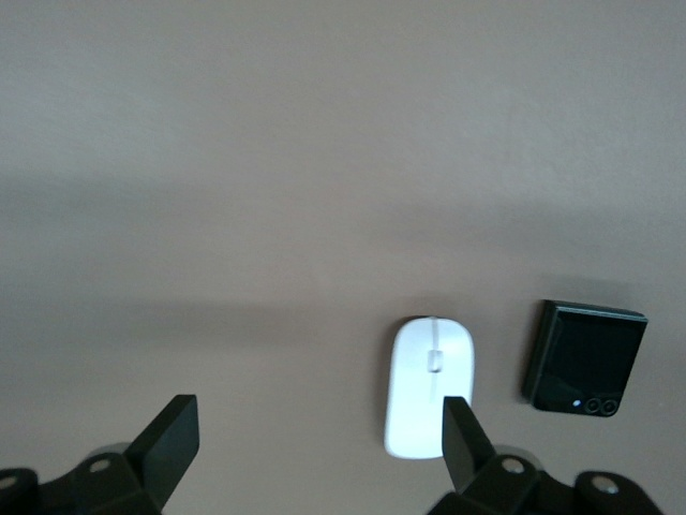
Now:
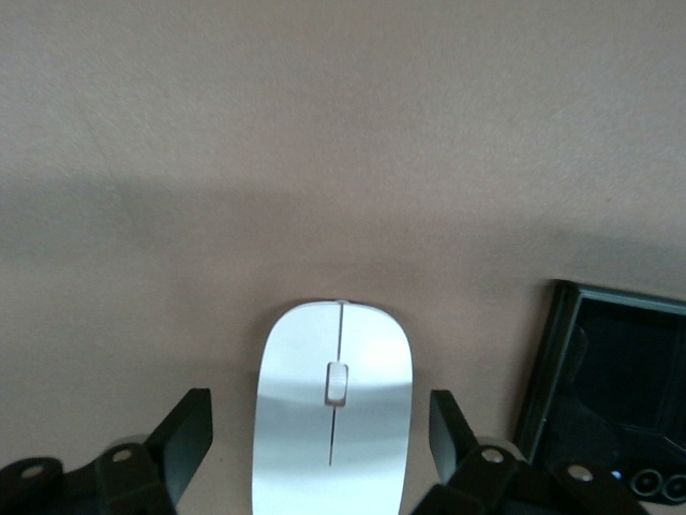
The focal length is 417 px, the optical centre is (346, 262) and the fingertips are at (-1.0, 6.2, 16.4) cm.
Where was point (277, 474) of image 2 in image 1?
[403, 409]
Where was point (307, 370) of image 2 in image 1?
[418, 354]
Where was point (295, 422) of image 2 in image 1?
[411, 382]
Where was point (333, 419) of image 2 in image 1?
[432, 380]
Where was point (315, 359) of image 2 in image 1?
[422, 348]
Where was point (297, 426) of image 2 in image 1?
[412, 383]
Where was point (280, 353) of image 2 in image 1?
[403, 345]
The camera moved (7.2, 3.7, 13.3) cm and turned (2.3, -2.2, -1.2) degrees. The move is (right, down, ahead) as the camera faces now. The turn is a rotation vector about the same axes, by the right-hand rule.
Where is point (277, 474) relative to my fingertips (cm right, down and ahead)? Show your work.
In image 1: (403, 409)
Lens distortion: small
Corrected for the turn = (403, 409) rotated by (-2.3, 2.2, 1.2) degrees = (417, 430)
Shift in x = 417 - 277 = 140 px
Pixels from centre = 417 - 346 = 71 px
Depth = (focal length * move right - pixels from centre * move ahead) / shift = (417 * 7.2 - 71 * 13.3) / 140 = (3002.4 - 944.3) / 140 = 2058.1 / 140 = 14.7 cm
Right of the camera = (x - centre x) * depth / focal length = (277 - 346) * 14.7 / 417 = -2.4 cm
Down from the camera = (y - centre y) * depth / focal length = (474 - 262) * 14.7 / 417 = 7.5 cm
From the fingertips = (right, down, depth) - fingertips = (-2.4, 7.5, 14.7) - (-1.0, 6.2, 16.4) = (-1.4, 1.3, -1.7) cm
Between the fingers? maybe
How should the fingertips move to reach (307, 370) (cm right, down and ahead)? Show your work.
In image 1: (418, 354)
Lens distortion: small
Corrected for the turn = (418, 354) rotated by (-2.3, 2.2, 1.2) degrees = (433, 374)
Shift in x = 433 - 307 = 126 px
Pixels from centre = 433 - 346 = 87 px
Depth = (focal length * move right - pixels from centre * move ahead) / shift = (417 * 7.2 - 87 * 13.3) / 126 = (3002.4 - 1157.1) / 126 = 1845.3 / 126 = 14.6 cm
Right of the camera = (x - centre x) * depth / focal length = (307 - 346) * 14.6 / 417 = -1.4 cm
Down from the camera = (y - centre y) * depth / focal length = (370 - 262) * 14.6 / 417 = 3.8 cm
From the fingertips = (right, down, depth) - fingertips = (-1.4, 3.8, 14.6) - (-1.0, 6.2, 16.4) = (-0.4, -2.4, -1.8) cm
Between the fingers? no
